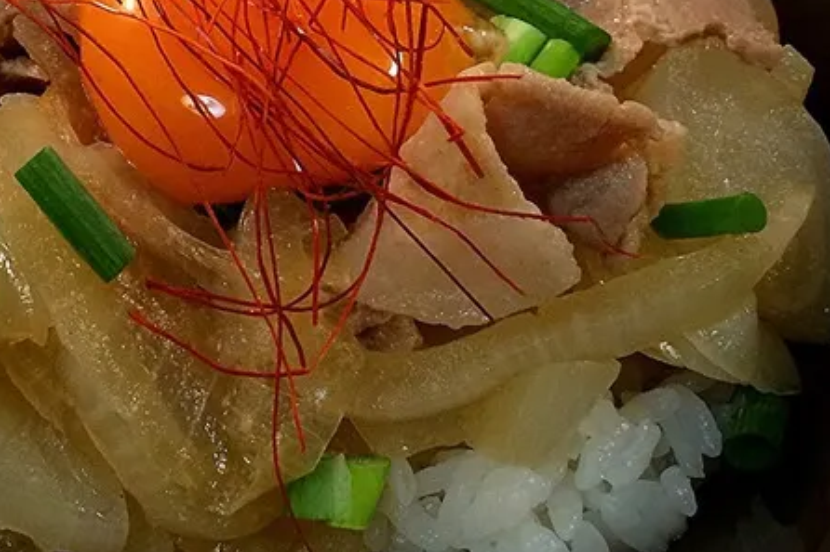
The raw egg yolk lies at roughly 26.8 cm from the camera.
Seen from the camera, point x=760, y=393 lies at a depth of 26.4 cm.
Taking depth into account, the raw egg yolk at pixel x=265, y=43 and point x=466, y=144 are 2.7 cm apart.
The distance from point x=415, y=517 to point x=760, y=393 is 4.2 cm.
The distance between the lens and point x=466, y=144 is 25.7 cm.
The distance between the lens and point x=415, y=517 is 26.2 cm.
